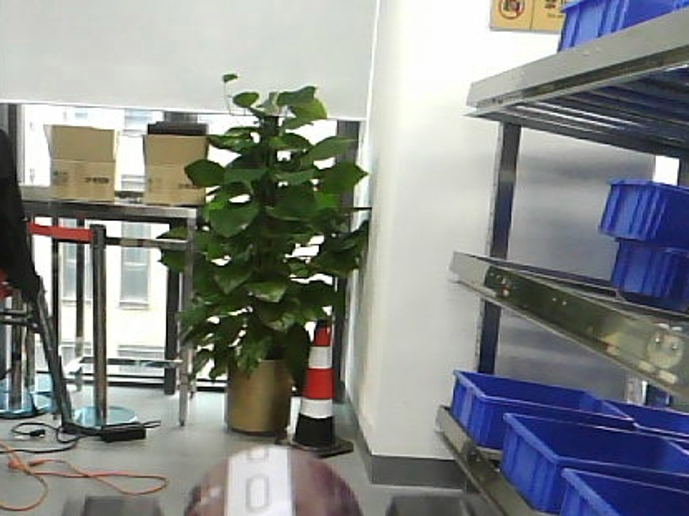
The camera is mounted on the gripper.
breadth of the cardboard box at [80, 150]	23.5 centimetres
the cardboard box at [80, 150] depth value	306.1 centimetres
